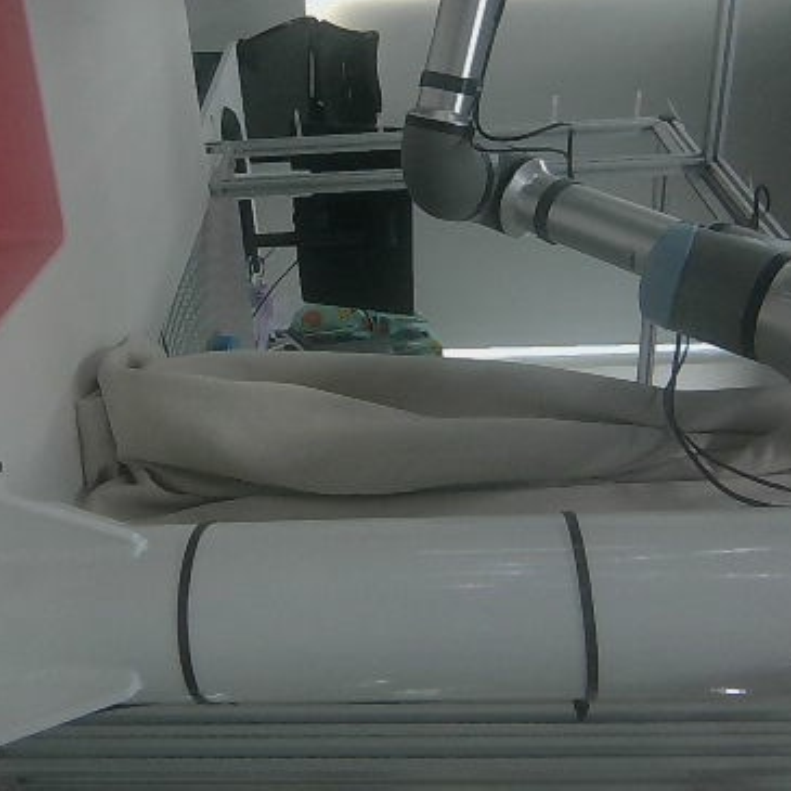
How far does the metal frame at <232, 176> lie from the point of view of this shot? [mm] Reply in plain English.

It's 2073 millimeters away.

